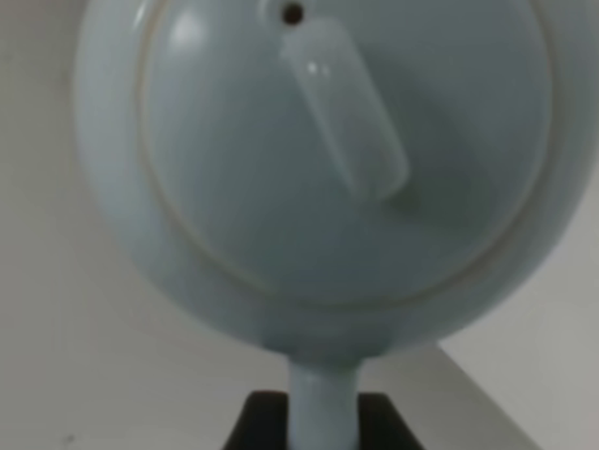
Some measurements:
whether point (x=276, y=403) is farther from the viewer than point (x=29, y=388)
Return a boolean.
False

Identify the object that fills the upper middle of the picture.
It looks like a pale blue-grey teapot with its lid on, seen from above.

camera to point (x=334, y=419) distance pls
9.9 cm.

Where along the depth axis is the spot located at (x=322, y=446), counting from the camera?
9.8 cm.

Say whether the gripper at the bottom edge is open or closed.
Nearly closed, around something pale

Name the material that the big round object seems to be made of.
Glazed ceramic

